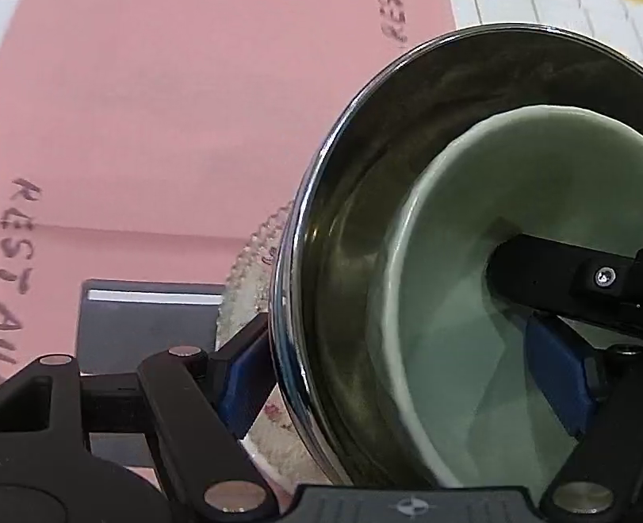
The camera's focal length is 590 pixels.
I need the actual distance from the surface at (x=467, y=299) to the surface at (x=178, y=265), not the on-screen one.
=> 15.6 centimetres
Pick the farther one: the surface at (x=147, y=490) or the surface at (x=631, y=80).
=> The surface at (x=631, y=80)
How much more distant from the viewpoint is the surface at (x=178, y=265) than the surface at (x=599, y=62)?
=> 12.3 centimetres
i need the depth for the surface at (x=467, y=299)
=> 14.1 centimetres
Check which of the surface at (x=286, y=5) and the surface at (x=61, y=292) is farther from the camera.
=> The surface at (x=286, y=5)
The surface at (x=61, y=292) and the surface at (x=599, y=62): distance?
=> 22.8 centimetres
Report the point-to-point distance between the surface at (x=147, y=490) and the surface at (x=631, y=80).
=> 14.9 centimetres
